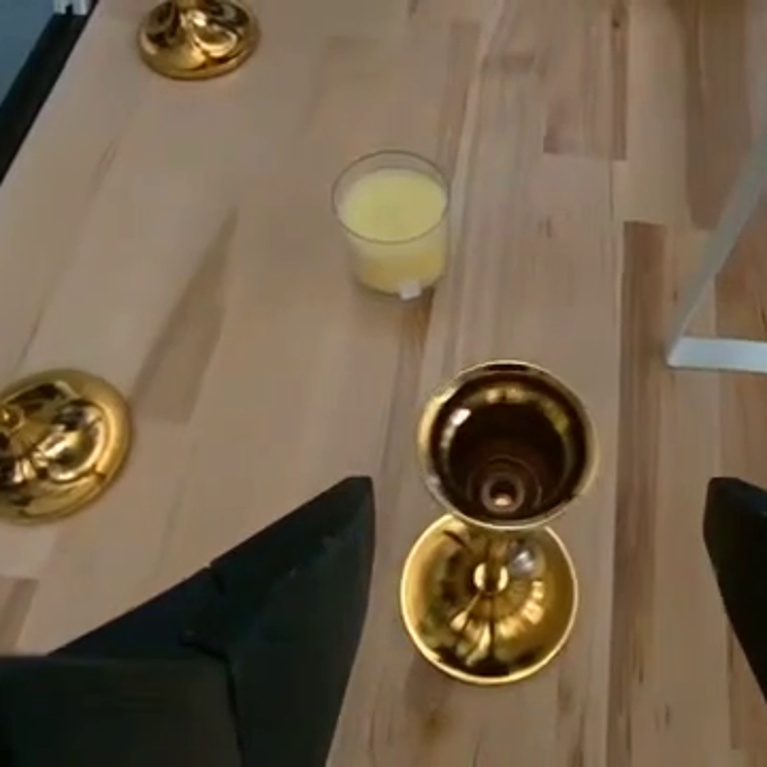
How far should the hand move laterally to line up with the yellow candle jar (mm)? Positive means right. -52
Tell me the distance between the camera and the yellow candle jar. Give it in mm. 296
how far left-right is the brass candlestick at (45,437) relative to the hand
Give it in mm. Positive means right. -188
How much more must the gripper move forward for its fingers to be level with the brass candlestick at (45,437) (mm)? 152
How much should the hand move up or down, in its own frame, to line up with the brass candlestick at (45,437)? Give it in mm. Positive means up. -60
